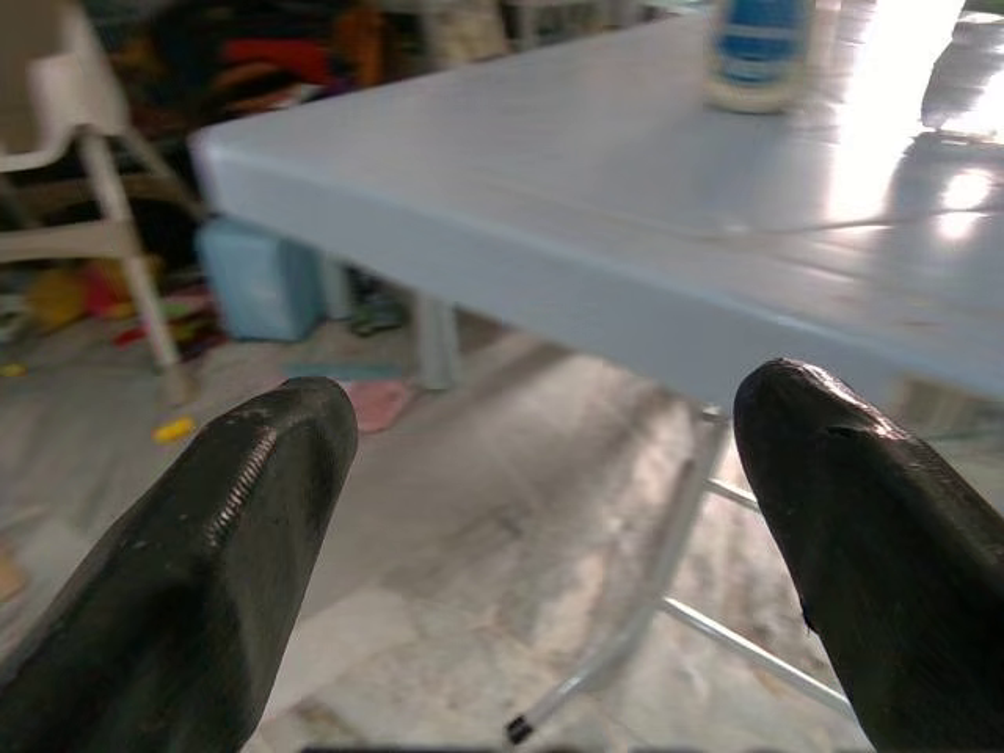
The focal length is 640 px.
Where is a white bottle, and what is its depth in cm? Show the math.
Pixel: (758, 50)
Edge pixels: (708, 52), (805, 58)
Apparent span = sqrt((805 - 708)^2 + (58 - 52)^2) = 97 px
Actual span ≈ 5.0 cm
Depth = focal length * actual span / apparent span = 640 * 5.0 / 97 = 33.0 cm
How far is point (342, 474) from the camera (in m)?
0.100
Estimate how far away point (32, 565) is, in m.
1.079
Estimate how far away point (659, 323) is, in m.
0.215
